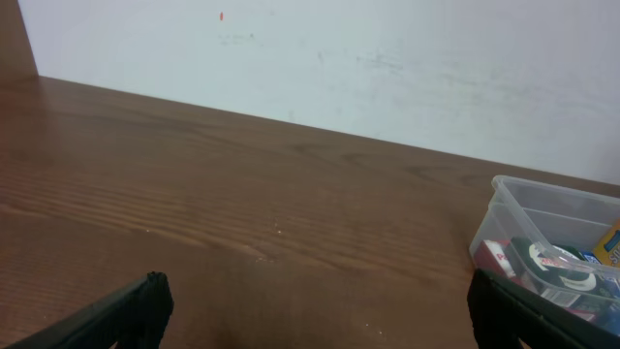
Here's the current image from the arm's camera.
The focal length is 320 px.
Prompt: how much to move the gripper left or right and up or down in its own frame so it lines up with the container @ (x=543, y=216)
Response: 26.9cm right, then 13.0cm down

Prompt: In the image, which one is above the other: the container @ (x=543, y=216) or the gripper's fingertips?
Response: the container @ (x=543, y=216)

